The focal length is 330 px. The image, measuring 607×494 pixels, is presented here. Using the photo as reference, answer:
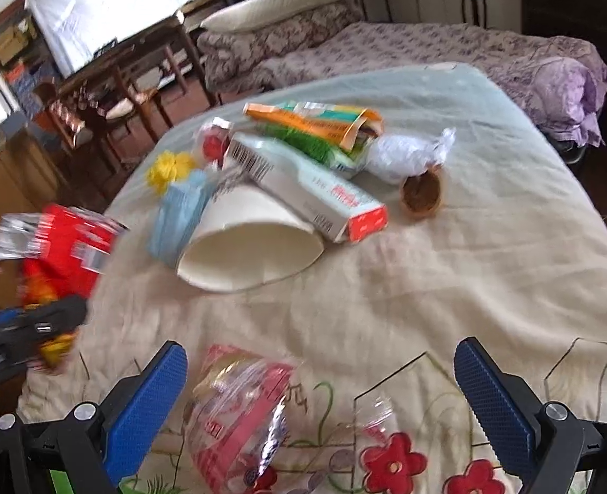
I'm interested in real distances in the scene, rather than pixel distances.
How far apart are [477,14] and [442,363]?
5.106ft

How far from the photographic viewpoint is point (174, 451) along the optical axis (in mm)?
142

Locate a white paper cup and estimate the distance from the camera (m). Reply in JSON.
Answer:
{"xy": [252, 244], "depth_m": 0.187}

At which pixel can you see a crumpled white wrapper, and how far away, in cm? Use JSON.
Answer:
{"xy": [405, 155], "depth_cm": 20.5}

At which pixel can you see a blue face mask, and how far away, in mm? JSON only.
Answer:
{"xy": [178, 218], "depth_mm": 220}

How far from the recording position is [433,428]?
11.7 centimetres

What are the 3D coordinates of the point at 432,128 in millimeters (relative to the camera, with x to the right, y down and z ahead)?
(111, -104, 254)

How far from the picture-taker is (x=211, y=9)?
8.738ft

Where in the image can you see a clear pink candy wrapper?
(237, 425)

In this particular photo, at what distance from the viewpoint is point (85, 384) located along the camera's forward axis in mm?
186

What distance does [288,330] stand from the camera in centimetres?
17.2

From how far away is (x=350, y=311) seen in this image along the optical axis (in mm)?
168

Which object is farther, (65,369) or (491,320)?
(65,369)

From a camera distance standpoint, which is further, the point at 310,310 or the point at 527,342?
the point at 310,310

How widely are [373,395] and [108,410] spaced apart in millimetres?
112

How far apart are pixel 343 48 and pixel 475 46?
613mm

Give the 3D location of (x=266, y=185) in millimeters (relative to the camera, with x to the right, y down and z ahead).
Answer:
(-23, -38, 197)

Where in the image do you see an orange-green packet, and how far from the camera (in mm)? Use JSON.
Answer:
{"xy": [316, 124], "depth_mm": 240}

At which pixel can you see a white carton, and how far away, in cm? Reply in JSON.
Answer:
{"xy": [310, 192], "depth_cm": 18.3}

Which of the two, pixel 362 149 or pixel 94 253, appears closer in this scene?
pixel 94 253

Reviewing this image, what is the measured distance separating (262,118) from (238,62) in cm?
121.7

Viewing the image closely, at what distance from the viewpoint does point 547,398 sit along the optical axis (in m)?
0.103

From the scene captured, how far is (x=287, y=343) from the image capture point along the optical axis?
0.549 ft
